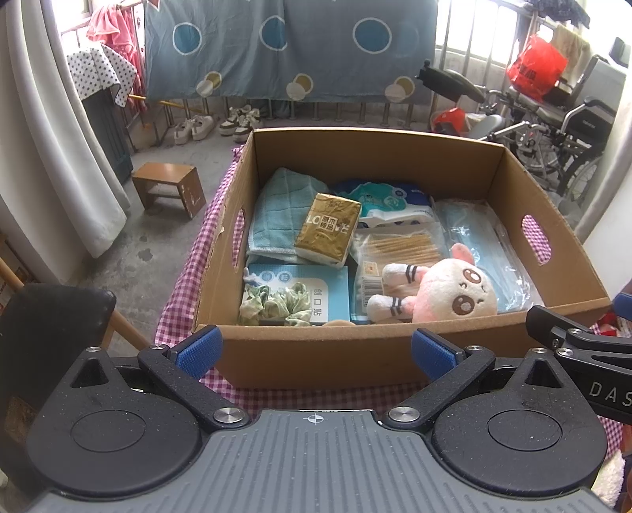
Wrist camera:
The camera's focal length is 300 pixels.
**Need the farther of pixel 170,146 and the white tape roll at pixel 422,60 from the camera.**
can't see any white tape roll

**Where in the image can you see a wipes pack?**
383,201

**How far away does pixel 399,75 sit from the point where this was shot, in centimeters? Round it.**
roughly 136 cm

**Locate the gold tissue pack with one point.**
328,229

